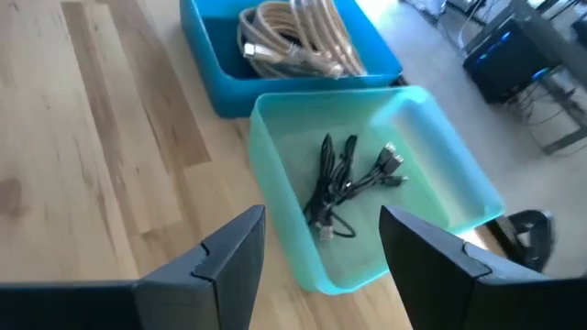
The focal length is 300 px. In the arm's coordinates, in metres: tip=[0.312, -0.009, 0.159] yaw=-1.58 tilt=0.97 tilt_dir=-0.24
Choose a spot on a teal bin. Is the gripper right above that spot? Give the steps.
Teal bin: pixel (276, 156)
Going straight down, the gripper lands at: (243, 295)
Error right in the picture: about 0.005 m
Error up in the picture: about 0.099 m
Picture right, in the arm's axes = (cos(yaw), sin(yaw)) = (cos(-1.58), sin(-1.58)) = (-0.009, -1.000)
Picture up, in the arm's axes = (-sin(yaw), cos(yaw)) = (1.000, -0.009)
Move = error right * picture right + error up * picture up = 0.005 * (-0.009, -1.000) + 0.099 * (1.000, -0.009) = (0.099, -0.006) m
Target = tip + move = (0.312, -0.009) + (0.099, -0.006) = (0.411, -0.015) m
Distance to move = sqrt(0.099^2 + (-0.006)^2) = 0.099 m
Lined up (within 0.02 m)? 0.099 >= 0.02, so no
